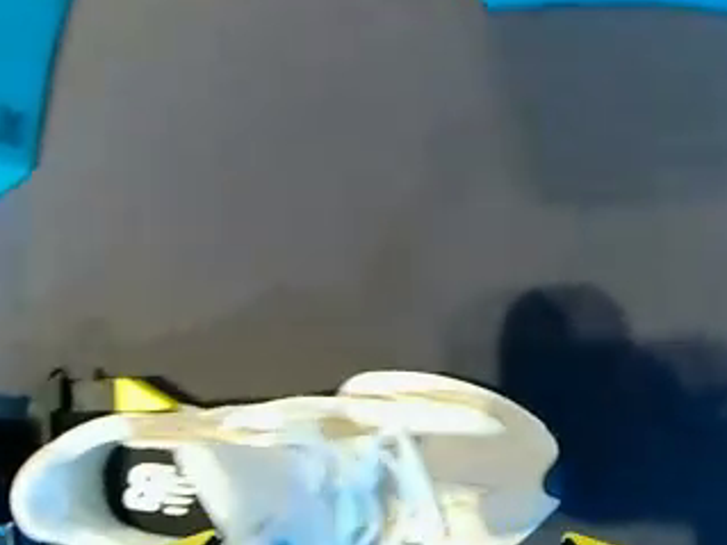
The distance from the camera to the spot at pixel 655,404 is 0.220 m.
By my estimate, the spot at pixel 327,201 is 0.287 m from the camera.
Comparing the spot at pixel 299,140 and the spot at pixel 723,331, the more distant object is the spot at pixel 299,140.
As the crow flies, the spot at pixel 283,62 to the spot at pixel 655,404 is 0.318 m.
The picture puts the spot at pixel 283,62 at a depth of 0.312 m.
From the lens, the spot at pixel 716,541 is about 0.194 m away.
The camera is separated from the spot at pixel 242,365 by 0.287 m.
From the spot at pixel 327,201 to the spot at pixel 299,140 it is 0.048 m.
